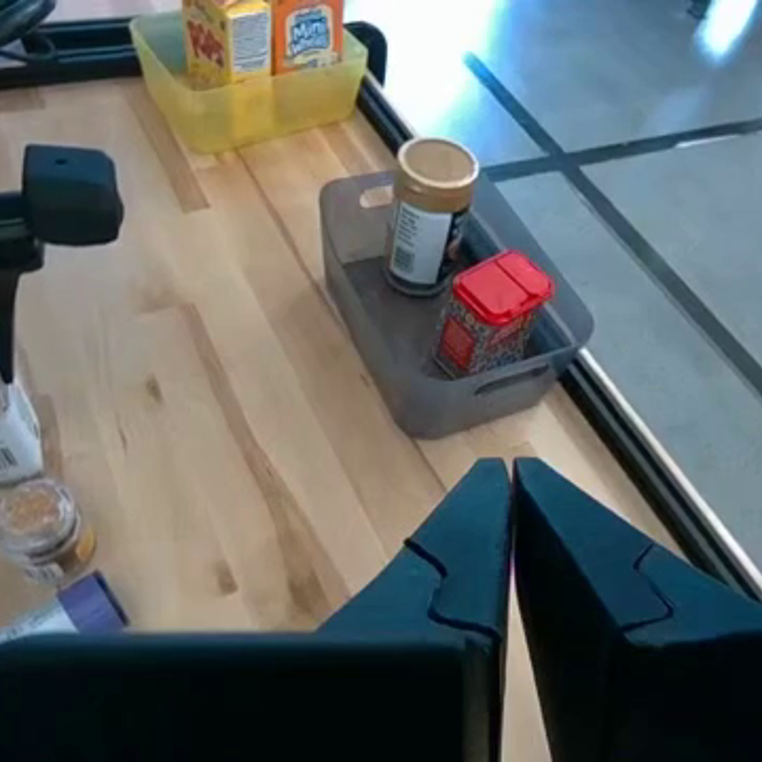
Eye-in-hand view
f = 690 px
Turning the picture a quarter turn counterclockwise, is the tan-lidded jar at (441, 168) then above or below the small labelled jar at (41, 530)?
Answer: above
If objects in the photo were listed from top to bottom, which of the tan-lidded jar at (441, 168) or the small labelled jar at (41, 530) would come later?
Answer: the small labelled jar
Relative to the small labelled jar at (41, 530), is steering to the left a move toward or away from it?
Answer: toward
